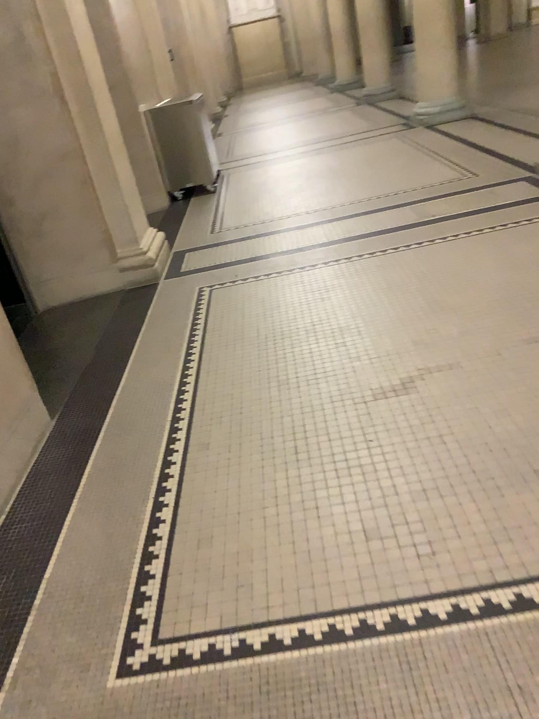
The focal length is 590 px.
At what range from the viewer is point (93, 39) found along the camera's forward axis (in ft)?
13.2

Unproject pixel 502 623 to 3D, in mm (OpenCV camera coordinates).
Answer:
(569, 660, 1442)

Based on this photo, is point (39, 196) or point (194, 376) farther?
point (39, 196)

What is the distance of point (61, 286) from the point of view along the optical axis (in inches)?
169

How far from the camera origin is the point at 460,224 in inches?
164

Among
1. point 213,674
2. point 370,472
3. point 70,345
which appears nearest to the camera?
point 213,674

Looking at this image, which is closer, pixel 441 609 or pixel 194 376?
pixel 441 609

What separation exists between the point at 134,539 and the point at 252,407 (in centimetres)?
80

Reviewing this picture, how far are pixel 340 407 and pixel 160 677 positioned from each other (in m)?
1.24

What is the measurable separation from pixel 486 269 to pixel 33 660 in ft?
9.50

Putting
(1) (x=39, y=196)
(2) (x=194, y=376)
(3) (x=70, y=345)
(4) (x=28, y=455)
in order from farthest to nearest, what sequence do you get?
(1) (x=39, y=196)
(3) (x=70, y=345)
(2) (x=194, y=376)
(4) (x=28, y=455)

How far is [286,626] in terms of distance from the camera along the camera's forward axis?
1.55 meters

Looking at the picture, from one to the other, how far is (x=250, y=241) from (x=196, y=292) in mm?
1018

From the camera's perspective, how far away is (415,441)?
2139 mm

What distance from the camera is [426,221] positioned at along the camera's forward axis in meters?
4.38

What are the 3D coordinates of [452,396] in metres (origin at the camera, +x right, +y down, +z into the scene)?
(0.72, 0.17, 2.34)

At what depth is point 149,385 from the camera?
9.63 feet

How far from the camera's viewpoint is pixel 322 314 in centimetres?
329

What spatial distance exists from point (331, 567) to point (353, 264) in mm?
2545

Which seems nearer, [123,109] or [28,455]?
[28,455]

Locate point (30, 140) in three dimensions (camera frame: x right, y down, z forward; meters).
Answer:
(-1.54, -1.37, 3.87)

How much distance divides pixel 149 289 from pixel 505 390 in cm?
277

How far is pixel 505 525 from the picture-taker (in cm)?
171
